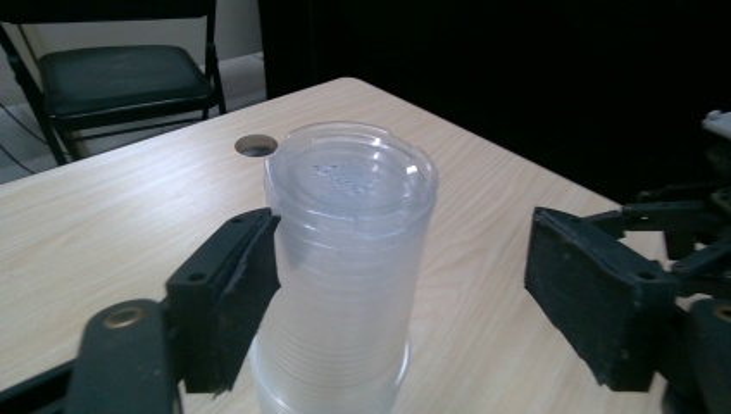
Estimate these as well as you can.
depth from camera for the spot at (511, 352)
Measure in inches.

11.0 in

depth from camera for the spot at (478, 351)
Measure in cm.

27.7 cm

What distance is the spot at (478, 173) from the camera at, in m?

0.453 m

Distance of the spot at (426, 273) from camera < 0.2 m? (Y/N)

N

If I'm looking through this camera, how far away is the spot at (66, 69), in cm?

97.4 cm

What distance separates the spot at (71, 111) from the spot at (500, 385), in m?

1.042 m

